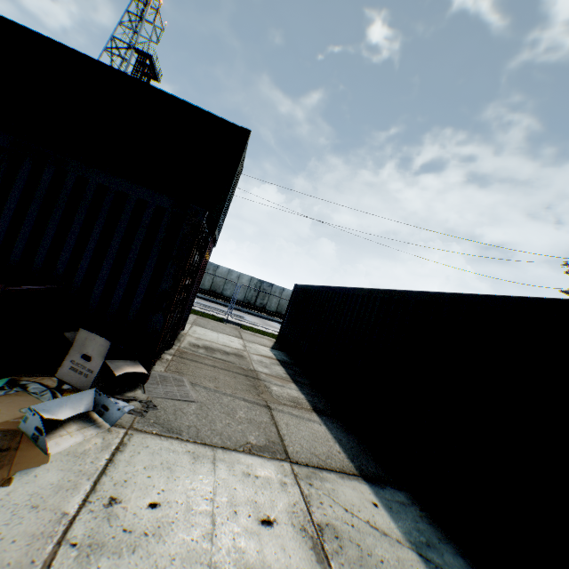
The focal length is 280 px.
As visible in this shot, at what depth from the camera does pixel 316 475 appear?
12.0ft

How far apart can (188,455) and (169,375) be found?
7.76ft

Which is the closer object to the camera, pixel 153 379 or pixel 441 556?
pixel 441 556

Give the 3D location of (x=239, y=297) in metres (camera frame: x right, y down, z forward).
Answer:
(-4.70, 1.35, 29.80)

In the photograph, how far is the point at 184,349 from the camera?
7.32 metres

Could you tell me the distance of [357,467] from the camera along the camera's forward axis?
167 inches

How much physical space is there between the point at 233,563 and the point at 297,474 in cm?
153

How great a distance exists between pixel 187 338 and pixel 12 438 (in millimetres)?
6037

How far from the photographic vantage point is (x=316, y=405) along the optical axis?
641 cm

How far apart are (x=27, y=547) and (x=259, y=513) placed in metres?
1.74

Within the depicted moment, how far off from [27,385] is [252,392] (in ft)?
11.8

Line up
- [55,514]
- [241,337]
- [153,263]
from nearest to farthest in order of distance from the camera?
1. [55,514]
2. [153,263]
3. [241,337]

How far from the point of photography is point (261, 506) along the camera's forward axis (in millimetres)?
2816

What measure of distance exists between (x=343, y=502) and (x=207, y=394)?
9.04 ft

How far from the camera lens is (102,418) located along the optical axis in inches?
130

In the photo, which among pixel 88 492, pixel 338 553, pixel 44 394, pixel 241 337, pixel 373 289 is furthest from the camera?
pixel 241 337

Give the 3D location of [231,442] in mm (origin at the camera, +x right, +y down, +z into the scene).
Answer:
(-702, 2094, 3775)

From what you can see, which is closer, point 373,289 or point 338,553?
point 338,553

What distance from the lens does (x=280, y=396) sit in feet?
20.5

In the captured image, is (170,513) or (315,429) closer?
(170,513)

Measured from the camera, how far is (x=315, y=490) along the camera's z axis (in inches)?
132

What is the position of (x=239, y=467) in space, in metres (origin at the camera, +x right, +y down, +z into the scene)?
(-0.52, 2.13, 3.31)

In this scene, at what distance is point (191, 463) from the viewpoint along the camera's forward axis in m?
3.09
